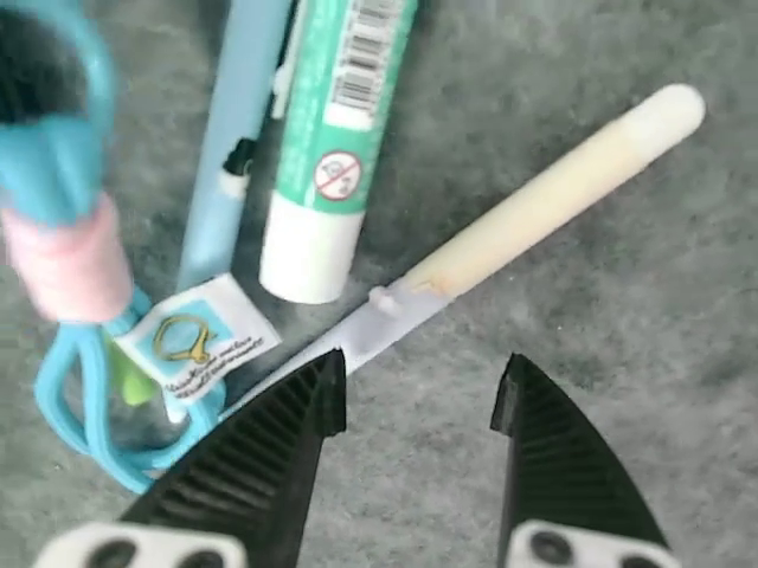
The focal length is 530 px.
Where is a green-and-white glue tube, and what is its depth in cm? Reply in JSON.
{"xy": [353, 44], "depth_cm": 9.6}
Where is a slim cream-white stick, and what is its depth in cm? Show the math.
Position in the image: (614, 154)
Endpoints: (541, 173), (572, 217)
Apparent size = sqrt((572 - 541)^2 + (217 - 173)^2) = 54 px
Real size: about 1.2 cm
Depth = focal length * real size / apparent size = 530 * 1.2 / 54 = 11.8 cm
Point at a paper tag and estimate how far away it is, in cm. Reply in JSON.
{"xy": [204, 331], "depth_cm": 12.3}
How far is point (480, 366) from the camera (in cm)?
14.3
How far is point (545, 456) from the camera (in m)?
0.10
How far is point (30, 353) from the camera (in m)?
0.15
